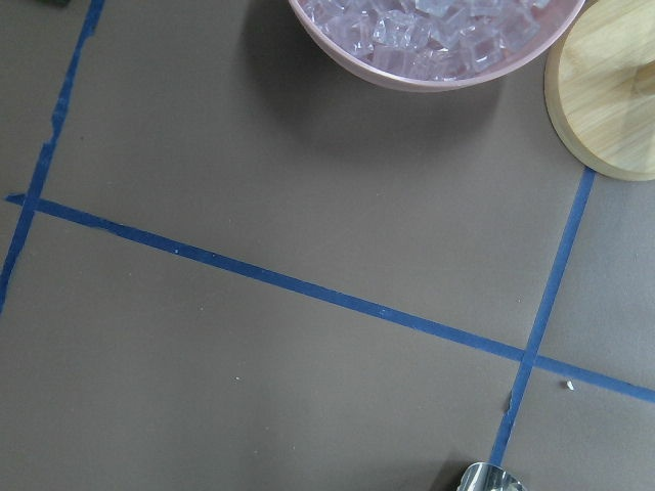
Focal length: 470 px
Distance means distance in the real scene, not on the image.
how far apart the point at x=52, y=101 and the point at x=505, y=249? approximately 36.3 cm
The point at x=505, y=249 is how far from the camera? approximately 37.3 cm
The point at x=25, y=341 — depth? approximately 35.3 cm
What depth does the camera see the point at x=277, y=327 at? approximately 36.4 cm
